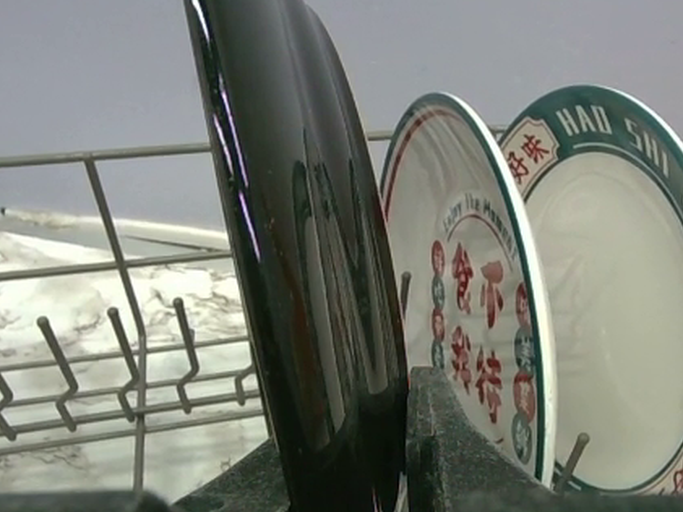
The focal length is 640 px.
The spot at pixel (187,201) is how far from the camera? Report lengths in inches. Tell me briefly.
The distance from the camera to the spot at pixel (187,201) is 20.4 inches.
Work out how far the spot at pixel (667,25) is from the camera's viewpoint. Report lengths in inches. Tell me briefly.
The z-distance from the camera to the spot at pixel (667,25) is 13.5 inches.
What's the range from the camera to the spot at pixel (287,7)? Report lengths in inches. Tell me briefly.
The distance between the lens and the spot at pixel (287,7) is 3.8 inches.
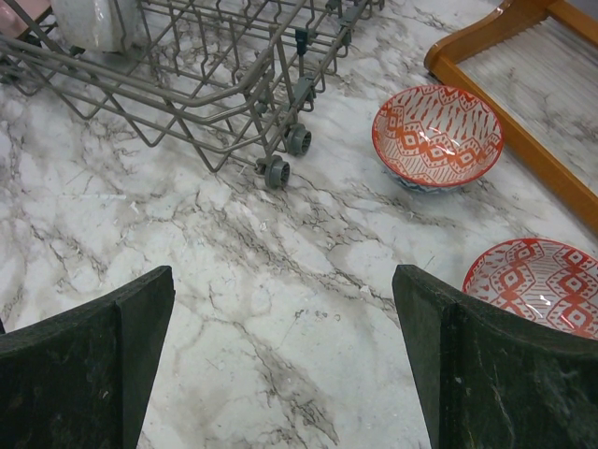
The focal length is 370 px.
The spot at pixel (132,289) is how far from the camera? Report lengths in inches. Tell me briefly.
The distance from the camera to the spot at pixel (132,289) is 4.5 inches.
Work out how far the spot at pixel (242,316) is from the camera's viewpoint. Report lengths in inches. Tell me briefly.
The z-distance from the camera to the spot at pixel (242,316) is 13.8 inches.
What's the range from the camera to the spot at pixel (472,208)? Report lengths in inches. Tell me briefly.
The distance between the lens and the spot at pixel (472,208) is 14.4 inches.
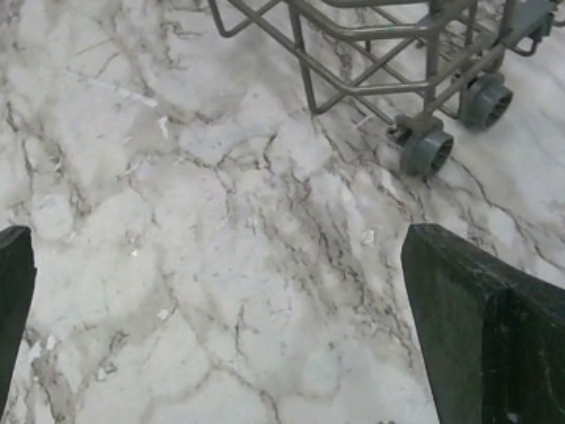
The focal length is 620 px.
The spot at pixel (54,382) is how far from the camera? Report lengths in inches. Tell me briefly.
The distance from the camera to the spot at pixel (54,382) is 13.5 inches.
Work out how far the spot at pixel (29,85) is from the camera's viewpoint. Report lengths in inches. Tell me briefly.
The z-distance from the camera to the spot at pixel (29,85) is 17.5 inches.
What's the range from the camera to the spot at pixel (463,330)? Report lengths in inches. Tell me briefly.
The distance between the lens and the spot at pixel (463,330) is 4.5 inches.
